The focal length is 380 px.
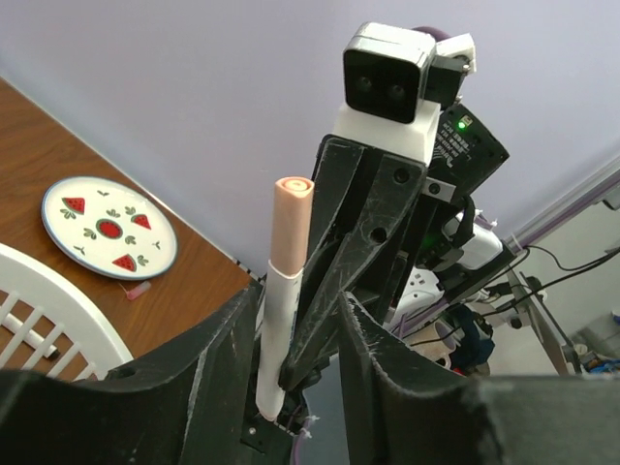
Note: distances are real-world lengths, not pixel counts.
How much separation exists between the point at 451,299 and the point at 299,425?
0.310 metres

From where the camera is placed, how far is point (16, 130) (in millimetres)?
598

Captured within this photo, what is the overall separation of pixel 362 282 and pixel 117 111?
0.714 m

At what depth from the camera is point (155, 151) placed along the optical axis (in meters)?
0.756

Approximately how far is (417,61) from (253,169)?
1.974 feet

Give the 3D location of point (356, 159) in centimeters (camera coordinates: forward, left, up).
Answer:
(19.7, -2.1, 4.0)

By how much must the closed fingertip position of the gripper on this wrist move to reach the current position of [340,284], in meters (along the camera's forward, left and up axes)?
(0.024, -0.019, 0.002)

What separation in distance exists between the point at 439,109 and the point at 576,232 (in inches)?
71.87

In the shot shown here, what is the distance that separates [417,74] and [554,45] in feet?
1.880

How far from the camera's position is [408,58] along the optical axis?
0.573ft

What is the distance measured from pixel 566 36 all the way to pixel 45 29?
0.886 m

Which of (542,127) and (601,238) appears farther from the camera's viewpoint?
(601,238)

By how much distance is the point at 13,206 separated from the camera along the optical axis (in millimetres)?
506

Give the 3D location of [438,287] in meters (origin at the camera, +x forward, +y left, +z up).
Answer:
(0.550, -0.178, -0.075)

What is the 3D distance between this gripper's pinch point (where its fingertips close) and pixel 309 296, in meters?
0.029

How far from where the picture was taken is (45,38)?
682mm

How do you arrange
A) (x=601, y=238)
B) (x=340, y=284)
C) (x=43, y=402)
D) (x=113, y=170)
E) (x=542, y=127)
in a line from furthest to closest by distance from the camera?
(x=601, y=238) → (x=113, y=170) → (x=542, y=127) → (x=340, y=284) → (x=43, y=402)

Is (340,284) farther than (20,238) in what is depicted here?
No

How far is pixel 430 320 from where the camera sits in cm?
83.9

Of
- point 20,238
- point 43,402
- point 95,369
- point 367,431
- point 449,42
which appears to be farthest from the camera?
point 20,238

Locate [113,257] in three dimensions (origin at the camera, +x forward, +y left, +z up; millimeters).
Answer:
(558, 301, -32)

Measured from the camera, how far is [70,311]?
1.021 ft

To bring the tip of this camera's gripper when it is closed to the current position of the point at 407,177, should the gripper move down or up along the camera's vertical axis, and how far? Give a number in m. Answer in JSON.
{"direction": "up", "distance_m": 0.053}

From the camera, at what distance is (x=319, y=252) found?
7.33 inches

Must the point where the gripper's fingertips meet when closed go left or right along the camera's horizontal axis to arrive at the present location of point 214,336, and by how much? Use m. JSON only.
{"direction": "left", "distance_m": 0.017}

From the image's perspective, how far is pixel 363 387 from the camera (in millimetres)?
73

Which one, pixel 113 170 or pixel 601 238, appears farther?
pixel 601 238
